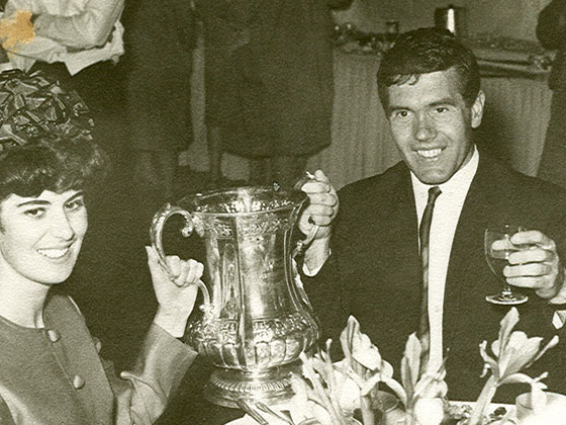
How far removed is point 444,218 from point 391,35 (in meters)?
2.58

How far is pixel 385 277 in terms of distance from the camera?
1912 mm

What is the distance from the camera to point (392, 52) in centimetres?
185

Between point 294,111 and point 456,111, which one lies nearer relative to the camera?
point 456,111

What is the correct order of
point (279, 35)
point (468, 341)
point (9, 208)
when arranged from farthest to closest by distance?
point (279, 35) > point (468, 341) > point (9, 208)

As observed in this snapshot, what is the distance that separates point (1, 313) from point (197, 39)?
3890mm

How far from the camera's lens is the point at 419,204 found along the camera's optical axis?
1.94m

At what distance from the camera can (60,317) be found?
1429 millimetres

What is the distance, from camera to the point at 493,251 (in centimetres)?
154

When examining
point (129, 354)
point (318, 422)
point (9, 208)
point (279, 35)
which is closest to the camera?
point (318, 422)

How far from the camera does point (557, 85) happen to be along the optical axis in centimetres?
353

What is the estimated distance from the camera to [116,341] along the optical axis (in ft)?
9.60

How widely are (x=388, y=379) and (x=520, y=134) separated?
3060 mm

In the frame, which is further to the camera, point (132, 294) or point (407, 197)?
point (132, 294)

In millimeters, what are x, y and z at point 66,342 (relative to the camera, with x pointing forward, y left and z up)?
(1413, 338, -203)

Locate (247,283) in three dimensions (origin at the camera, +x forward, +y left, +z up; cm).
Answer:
(131, 5, -10)

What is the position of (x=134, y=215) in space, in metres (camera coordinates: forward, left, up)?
(4.10, 0.67, -0.01)

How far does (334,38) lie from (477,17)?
101cm

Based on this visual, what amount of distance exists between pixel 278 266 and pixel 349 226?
0.66 meters

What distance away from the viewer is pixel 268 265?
1.32 meters

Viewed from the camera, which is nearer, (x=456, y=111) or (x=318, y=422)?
(x=318, y=422)

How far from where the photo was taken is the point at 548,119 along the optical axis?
11.9 ft

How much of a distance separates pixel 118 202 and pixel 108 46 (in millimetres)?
1214
